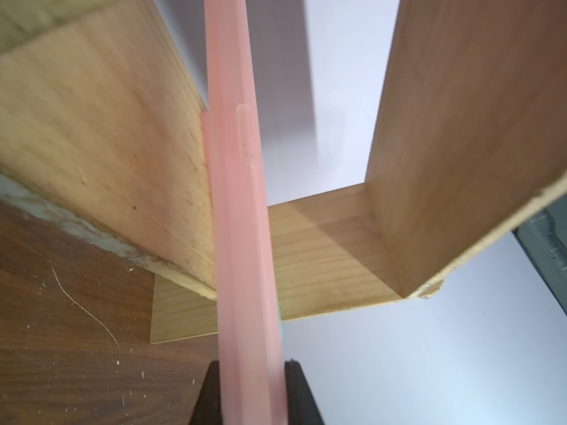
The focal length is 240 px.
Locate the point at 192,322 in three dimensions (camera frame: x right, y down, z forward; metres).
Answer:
(-0.158, 0.178, 0.389)

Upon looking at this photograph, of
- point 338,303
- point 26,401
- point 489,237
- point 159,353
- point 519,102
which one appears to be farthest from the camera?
point 159,353

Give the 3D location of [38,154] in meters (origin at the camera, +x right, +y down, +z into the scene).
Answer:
(-0.083, -0.018, 0.076)

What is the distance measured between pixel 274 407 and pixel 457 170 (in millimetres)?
199

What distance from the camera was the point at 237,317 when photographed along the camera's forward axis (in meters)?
0.070

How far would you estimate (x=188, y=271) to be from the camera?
153 mm

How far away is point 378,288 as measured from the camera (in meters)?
0.364

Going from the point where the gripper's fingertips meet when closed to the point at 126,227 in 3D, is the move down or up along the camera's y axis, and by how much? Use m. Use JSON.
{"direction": "up", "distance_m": 0.051}

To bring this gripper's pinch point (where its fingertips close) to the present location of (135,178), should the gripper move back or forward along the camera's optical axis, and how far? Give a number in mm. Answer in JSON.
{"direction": "forward", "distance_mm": 30}

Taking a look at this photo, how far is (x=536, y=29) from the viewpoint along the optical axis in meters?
0.124

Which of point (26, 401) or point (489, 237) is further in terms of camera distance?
point (26, 401)

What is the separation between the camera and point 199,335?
378mm

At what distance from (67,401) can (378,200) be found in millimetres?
467

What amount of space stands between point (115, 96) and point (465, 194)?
23.4cm

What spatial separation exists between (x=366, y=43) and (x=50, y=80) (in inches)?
16.98

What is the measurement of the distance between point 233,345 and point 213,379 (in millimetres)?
19

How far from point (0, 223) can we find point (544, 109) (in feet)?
1.401

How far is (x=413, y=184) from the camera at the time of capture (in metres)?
0.263

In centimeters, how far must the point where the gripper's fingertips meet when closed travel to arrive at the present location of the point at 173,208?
10.8

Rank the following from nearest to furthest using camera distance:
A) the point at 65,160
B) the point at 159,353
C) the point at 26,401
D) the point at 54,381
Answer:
the point at 65,160, the point at 26,401, the point at 54,381, the point at 159,353

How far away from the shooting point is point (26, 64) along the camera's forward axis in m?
0.080

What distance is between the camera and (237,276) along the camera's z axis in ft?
0.239

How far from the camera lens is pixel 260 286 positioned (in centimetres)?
7.2

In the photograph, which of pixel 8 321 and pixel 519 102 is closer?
pixel 519 102

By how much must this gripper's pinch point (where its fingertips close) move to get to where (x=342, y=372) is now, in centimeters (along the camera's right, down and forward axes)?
(17.7, 37.5, 58.3)

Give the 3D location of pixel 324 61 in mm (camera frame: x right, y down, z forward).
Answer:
(65, -227, 413)

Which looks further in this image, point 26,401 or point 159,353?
point 159,353
